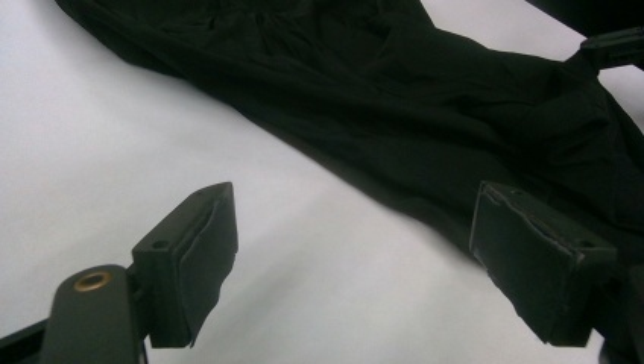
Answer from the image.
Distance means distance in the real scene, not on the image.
Operator: Between point (x=381, y=331) and point (x=533, y=173), what's the distance? A rough figure will do.
Robot: 6 inches
Operator: Depth to point (x=381, y=331), please. A rough figure will do.
Robot: 6 inches
Operator: Depth to point (x=378, y=126), please. A rough figure will do.
Robot: 9 inches
